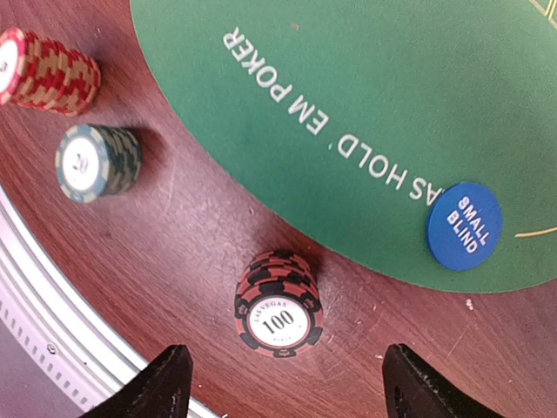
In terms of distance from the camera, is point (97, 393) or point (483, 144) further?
point (97, 393)

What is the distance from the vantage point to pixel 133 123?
14.8cm

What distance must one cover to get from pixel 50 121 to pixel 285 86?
16.1cm

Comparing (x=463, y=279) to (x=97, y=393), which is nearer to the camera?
(x=463, y=279)

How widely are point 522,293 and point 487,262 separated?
4.6 cm

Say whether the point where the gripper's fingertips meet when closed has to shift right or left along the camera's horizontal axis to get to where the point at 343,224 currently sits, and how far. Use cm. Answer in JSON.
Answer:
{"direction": "right", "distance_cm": 2.9}

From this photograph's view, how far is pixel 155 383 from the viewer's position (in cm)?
6.8

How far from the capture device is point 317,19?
0.130 m

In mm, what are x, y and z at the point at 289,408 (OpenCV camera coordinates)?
(4, 138, 170)

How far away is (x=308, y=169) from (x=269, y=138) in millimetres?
24

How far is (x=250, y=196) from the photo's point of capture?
14.9 centimetres

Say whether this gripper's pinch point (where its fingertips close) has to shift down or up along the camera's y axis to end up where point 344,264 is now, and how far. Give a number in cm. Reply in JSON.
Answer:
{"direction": "up", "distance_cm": 2.5}

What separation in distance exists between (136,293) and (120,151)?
88mm

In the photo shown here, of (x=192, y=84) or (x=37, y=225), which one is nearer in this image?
(x=192, y=84)

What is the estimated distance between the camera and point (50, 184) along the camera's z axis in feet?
0.522

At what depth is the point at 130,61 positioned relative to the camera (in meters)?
0.143

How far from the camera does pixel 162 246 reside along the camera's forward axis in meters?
0.158

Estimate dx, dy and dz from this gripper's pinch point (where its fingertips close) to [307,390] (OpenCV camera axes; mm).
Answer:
(14, 64, 74)

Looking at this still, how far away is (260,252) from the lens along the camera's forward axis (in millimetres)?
154

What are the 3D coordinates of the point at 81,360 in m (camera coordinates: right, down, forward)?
(-0.164, 0.125, 0.179)

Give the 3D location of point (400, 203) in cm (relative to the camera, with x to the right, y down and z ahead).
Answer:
(6.0, -0.2, 14.2)

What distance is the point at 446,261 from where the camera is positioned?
0.141 m

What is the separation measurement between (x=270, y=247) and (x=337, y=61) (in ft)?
0.332

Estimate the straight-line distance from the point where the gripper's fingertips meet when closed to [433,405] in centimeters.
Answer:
5.1

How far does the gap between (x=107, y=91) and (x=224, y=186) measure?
96mm
